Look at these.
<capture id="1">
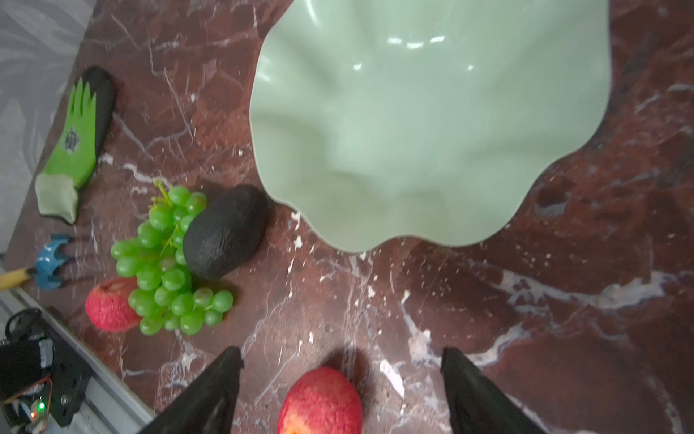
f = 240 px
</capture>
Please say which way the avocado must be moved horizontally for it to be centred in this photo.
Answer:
Right.
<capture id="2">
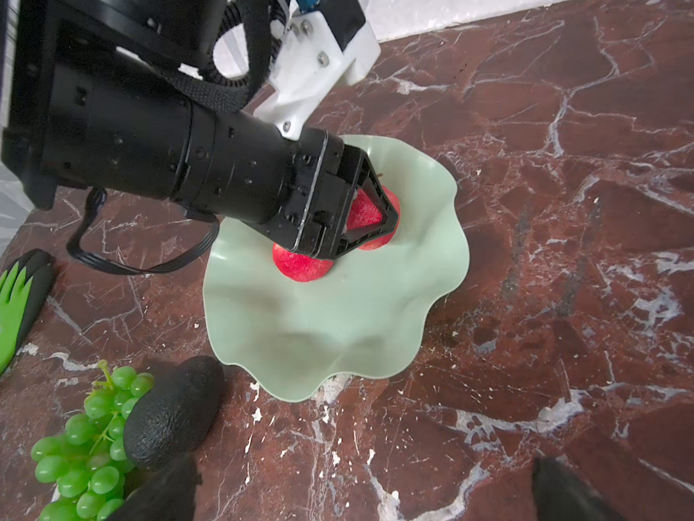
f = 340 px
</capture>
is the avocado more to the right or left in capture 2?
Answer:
Left.
